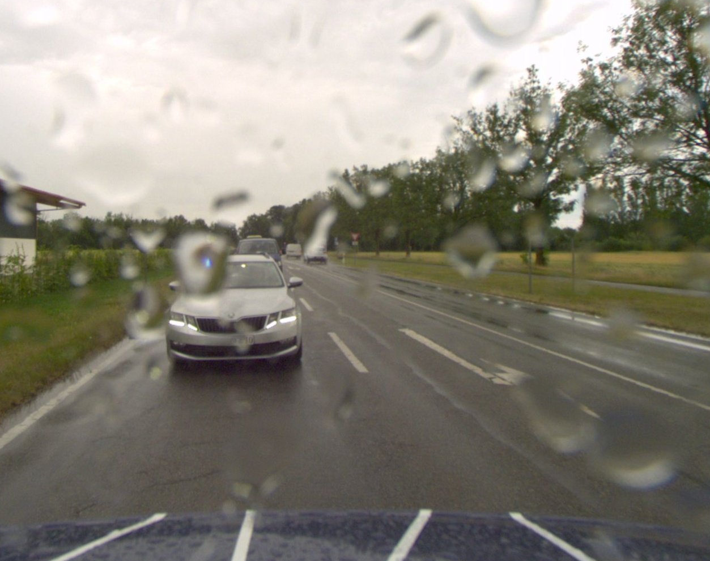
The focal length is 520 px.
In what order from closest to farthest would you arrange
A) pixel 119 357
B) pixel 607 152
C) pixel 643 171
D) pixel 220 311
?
pixel 220 311 < pixel 119 357 < pixel 643 171 < pixel 607 152

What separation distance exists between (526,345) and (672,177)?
18040 millimetres

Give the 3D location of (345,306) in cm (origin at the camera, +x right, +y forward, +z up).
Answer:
(-42, 1404, -69)

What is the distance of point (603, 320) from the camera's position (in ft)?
42.4

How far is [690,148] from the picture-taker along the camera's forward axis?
69.6 feet

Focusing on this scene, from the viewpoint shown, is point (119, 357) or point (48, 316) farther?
point (48, 316)

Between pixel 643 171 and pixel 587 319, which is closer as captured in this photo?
pixel 587 319

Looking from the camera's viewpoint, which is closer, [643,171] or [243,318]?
[243,318]

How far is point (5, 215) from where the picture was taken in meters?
43.2

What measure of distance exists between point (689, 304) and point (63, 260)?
20878mm

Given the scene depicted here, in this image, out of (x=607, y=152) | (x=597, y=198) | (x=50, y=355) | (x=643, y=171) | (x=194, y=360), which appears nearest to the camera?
(x=194, y=360)

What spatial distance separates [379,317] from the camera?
1199 centimetres

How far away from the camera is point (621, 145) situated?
24.7 meters

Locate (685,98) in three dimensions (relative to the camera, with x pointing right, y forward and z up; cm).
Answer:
(1353, 2487, 782)

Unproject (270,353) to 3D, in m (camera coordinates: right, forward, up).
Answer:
(-1.13, 6.41, -0.90)

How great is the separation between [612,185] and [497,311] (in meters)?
13.3

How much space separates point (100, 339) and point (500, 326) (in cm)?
787

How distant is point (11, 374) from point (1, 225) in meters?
47.1

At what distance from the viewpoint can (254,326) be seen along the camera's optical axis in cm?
624

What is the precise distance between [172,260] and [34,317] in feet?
107

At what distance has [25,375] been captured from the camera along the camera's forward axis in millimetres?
5706

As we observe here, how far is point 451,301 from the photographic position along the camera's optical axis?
1626 cm

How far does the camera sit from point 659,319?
46.3ft
